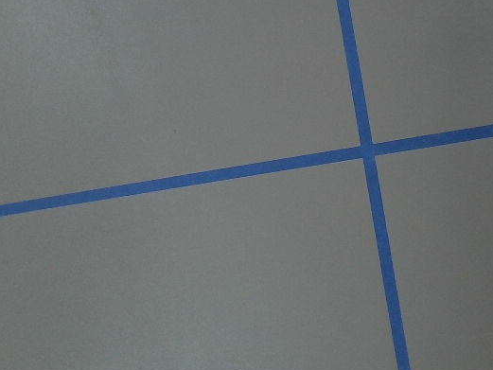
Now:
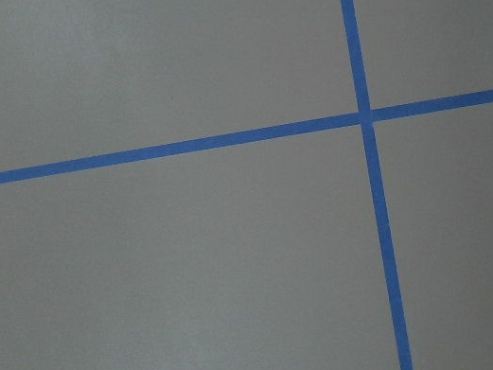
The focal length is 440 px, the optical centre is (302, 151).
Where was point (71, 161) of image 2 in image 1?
[74, 193]
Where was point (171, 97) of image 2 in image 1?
[174, 131]
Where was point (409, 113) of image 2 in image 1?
[411, 147]
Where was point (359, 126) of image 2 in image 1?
[361, 160]
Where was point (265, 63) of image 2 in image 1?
[267, 97]
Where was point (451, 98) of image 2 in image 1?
[453, 133]
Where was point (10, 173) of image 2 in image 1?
[13, 205]
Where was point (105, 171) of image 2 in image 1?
[108, 204]
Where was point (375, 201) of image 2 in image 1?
[377, 234]
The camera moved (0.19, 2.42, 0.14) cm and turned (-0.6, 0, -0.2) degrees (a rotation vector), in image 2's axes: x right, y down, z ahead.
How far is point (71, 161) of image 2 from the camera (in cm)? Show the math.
Match in image 1: (74, 193)
Lens distortion: small
With the camera's turn undone = (74, 193) rotated by (0.6, 0, 0.2) degrees = (74, 188)
Parallax in y = 188 - 161 = 27 px
Pixels from centre = 188 - 151 = 37 px
Depth = (focal length * move down - pixels from centre * move ahead) / parallax = (440 * 2.42 - 37 * 0.14) / 27 = (1064.8 - 5.18) / 27 = 1059.62 / 27 = 39.2 cm
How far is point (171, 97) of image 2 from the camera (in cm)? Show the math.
Match in image 1: (174, 131)
Lens distortion: small
With the camera's turn undone = (174, 131) rotated by (0.6, 0, 0.2) degrees = (174, 126)
Parallax in y = 126 - 97 = 29 px
Pixels from centre = 126 - 151 = -25 px
Depth = (focal length * move down - pixels from centre * move ahead) / parallax = (440 * 2.42 - (-25) * 0.14) / 29 = (1064.8 - (-3.5)) / 29 = 1068.3 / 29 = 36.8 cm
